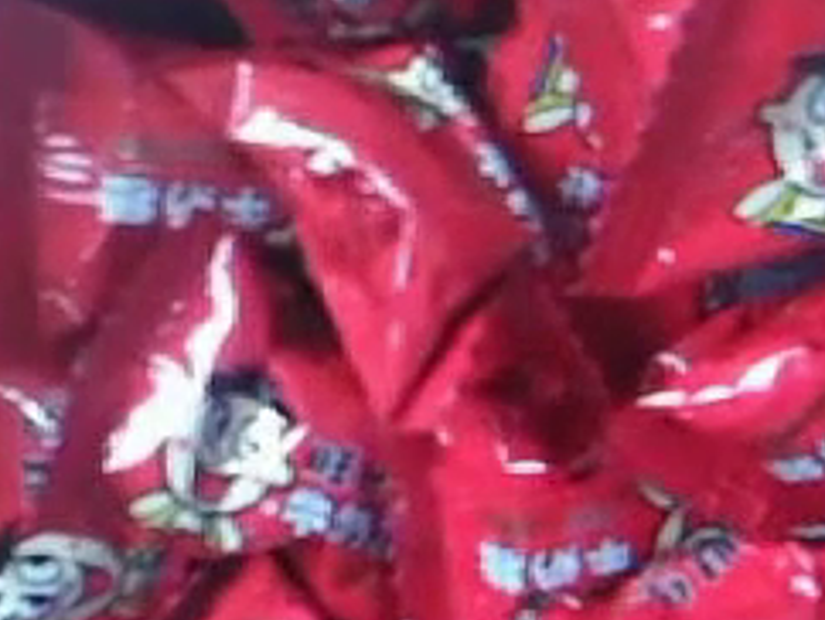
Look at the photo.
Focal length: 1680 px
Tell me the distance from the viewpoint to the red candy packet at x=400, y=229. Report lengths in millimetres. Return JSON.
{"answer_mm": 129}

